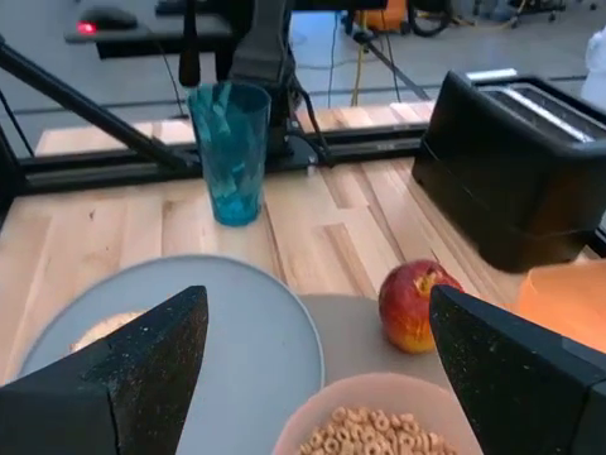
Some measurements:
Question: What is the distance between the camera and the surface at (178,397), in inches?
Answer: 3 in

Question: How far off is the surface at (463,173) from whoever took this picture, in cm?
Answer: 51 cm

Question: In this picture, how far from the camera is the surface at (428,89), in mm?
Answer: 2851 mm

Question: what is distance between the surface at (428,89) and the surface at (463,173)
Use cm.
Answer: 259 cm

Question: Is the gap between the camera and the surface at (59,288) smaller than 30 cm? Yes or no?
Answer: no

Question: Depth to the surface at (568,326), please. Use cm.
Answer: 43 cm

